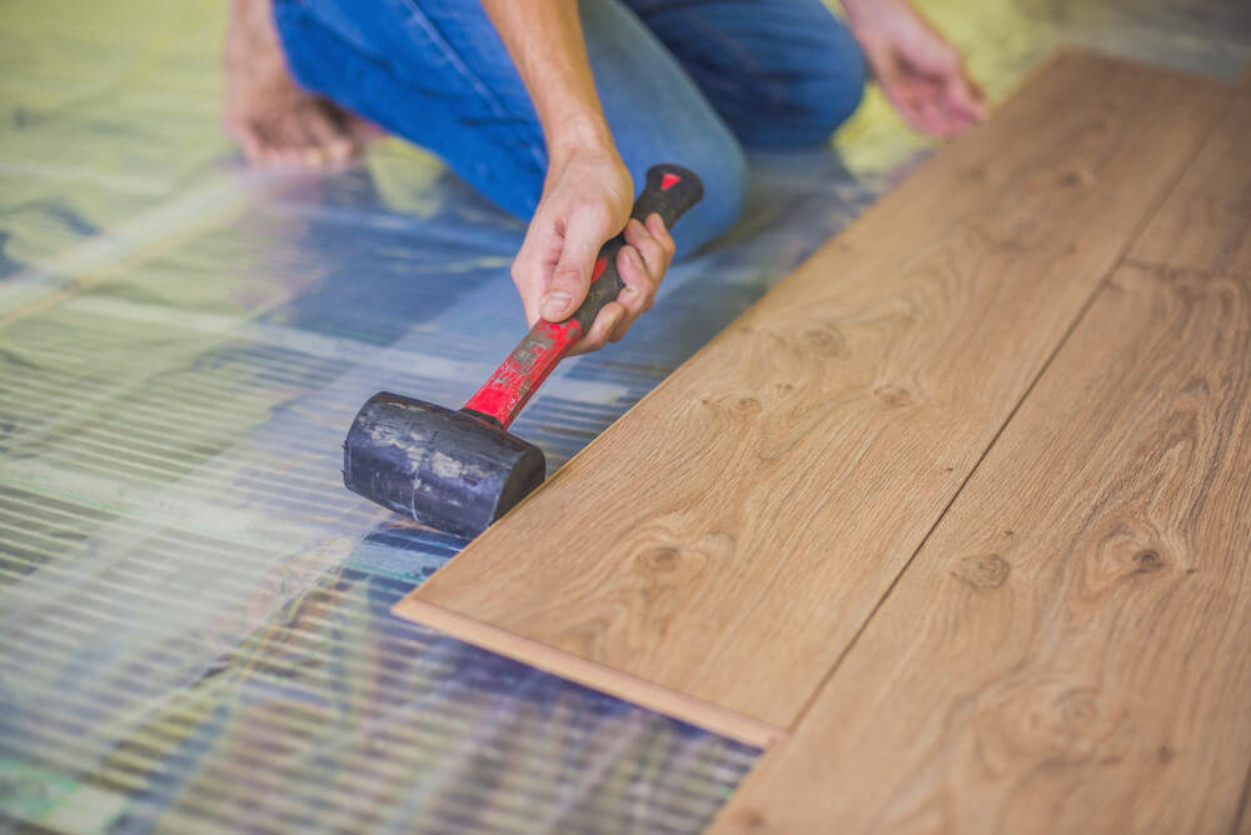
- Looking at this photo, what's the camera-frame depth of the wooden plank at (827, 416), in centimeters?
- about 109.7 cm
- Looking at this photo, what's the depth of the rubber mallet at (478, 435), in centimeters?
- about 100.5 cm
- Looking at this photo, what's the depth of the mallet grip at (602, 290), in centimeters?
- about 111.3 cm
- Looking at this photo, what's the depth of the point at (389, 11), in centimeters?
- about 142.5 cm
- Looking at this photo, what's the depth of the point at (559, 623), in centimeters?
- about 93.2 cm
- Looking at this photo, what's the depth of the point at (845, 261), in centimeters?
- about 131.1 cm
